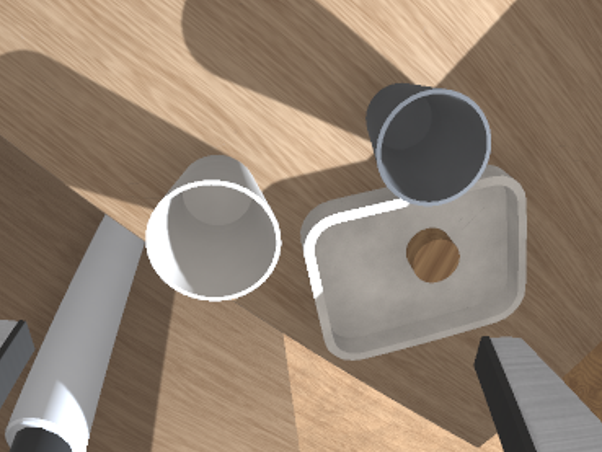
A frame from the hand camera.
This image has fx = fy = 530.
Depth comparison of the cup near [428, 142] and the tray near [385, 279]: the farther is the tray.
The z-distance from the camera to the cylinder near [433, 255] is 17 inches.
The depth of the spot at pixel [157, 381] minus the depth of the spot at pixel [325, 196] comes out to 13 inches.
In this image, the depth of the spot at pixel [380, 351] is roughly 18 inches.
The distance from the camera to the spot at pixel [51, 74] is 14 inches.
